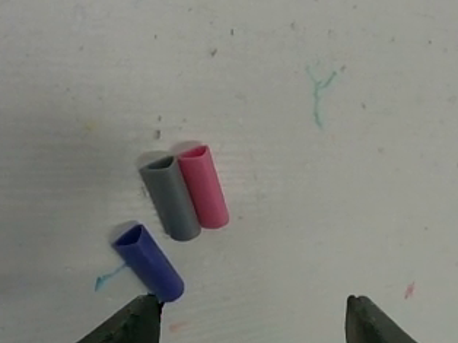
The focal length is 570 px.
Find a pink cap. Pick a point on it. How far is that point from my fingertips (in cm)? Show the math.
Where the fingertips would meet: pixel (260, 308), depth ≈ 14.8 cm
Pink cap: pixel (197, 165), depth ≈ 20.5 cm
Forward = object depth − fingertip depth = 20.5 − 14.8 = 5.7 cm
Right of the fingertips ≈ -2.6 cm
Down from the fingertips ≈ -4.2 cm
Distance = √(forward² + right² + down²) = √(5.7² + (-2.6)² + (-4.2)²) = 7.5 cm
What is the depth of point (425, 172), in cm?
28.4
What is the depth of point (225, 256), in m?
0.233
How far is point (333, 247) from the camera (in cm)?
26.3
